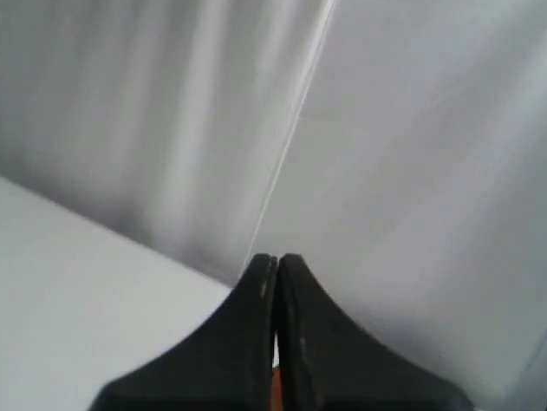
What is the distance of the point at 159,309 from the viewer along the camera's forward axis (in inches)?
31.50

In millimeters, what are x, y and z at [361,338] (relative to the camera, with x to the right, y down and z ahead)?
(16, 24, 79)

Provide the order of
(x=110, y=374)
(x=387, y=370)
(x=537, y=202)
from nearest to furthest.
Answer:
1. (x=387, y=370)
2. (x=110, y=374)
3. (x=537, y=202)

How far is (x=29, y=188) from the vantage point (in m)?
1.041

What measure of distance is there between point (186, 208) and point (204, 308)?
0.724 feet

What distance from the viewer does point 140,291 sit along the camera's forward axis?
2.758ft

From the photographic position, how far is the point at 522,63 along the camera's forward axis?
2.386ft

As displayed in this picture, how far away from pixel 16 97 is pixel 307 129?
684 millimetres

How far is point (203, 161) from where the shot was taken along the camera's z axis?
2.963ft

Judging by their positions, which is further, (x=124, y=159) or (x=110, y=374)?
(x=124, y=159)

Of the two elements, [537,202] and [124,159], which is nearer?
[537,202]

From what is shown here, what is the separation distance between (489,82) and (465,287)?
37.7 cm

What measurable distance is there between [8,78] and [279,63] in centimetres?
64.8

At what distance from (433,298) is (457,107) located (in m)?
0.364

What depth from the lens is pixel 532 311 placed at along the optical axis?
0.797 meters

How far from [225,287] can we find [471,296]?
49.6cm

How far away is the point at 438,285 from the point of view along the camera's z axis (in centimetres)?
83.8

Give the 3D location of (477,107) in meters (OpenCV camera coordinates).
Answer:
(0.362, -0.174, 0.762)

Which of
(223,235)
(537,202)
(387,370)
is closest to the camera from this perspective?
(387,370)

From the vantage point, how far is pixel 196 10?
82.8 cm

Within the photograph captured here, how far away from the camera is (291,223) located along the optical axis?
888mm

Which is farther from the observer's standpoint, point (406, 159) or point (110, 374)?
point (406, 159)

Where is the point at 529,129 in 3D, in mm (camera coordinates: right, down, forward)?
(446, -133, 751)
